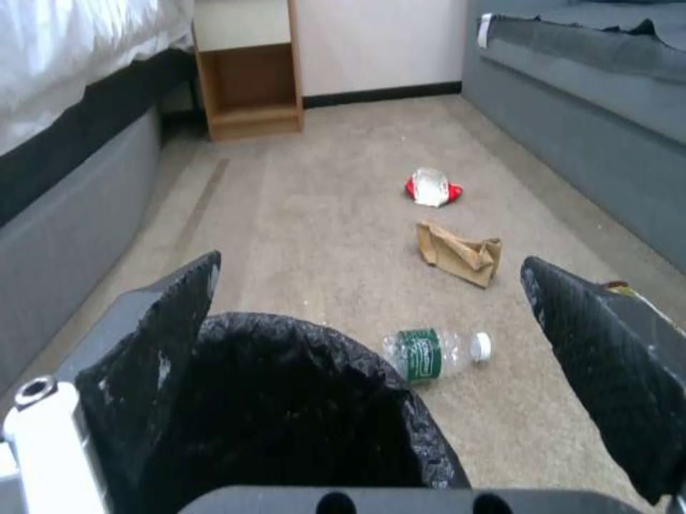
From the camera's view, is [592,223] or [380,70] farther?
[380,70]

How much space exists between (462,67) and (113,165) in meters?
1.487

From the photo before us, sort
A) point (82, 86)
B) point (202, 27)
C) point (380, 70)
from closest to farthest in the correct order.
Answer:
point (82, 86) → point (202, 27) → point (380, 70)

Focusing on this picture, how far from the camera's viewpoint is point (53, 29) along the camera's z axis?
0.610 m

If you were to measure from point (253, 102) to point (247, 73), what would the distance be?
0.103 meters

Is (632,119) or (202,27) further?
(202,27)

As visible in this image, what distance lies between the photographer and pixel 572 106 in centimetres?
90.0

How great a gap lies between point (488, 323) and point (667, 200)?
403 mm

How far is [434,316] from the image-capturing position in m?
0.640

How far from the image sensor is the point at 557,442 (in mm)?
455

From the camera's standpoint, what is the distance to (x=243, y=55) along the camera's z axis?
5.127 feet

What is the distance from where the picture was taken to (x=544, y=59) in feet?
3.275

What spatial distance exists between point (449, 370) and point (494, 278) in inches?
9.37

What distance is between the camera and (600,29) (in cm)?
80.2

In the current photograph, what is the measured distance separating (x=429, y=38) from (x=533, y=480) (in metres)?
1.606

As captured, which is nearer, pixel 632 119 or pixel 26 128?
pixel 26 128

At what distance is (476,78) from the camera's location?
4.933 ft

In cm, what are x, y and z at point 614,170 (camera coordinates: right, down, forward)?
(61.7, -15.1, 78.2)

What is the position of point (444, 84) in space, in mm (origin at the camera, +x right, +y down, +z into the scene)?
(507, -662, 1753)

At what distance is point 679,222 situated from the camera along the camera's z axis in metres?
0.639

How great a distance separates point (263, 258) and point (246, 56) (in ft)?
3.445

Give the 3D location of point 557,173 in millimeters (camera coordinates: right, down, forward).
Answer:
(628, -190, 1019)

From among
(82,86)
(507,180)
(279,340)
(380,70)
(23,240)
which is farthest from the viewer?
(380,70)
